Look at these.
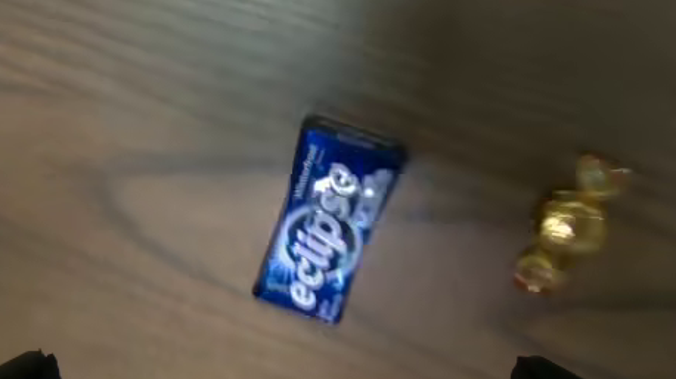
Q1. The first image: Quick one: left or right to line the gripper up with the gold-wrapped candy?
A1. right

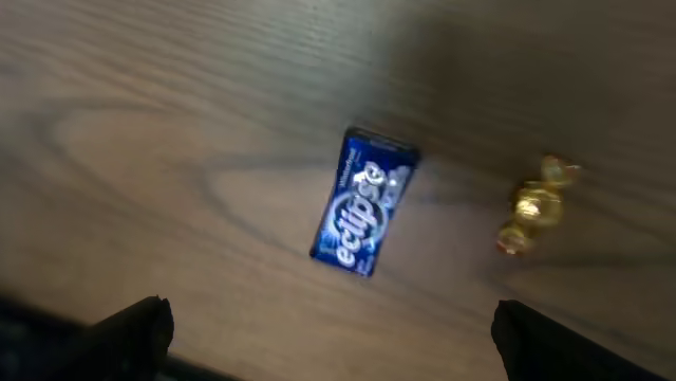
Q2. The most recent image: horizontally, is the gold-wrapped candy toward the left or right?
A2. right

